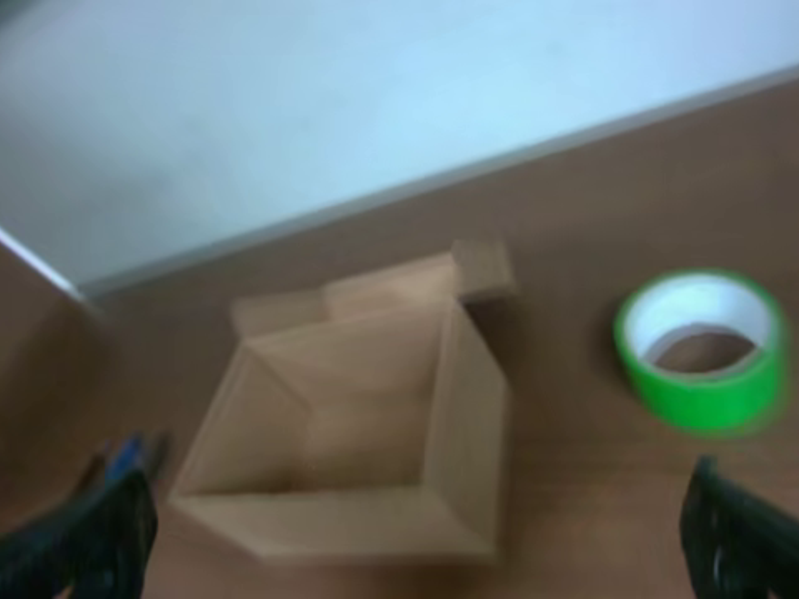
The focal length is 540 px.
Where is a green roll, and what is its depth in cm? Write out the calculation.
Position in the image: (693, 301)
Opposite edges: (700, 270), (700, 430)
Size in pixels = 430 − 270 = 160 px
Real size ≈ 10.0 cm
Distance from the camera = focal length × real size ÷ size in pixels = 540 × 10.0 ÷ 160 = 33.8 cm
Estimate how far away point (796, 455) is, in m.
0.297
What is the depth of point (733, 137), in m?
0.482
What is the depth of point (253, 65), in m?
0.619
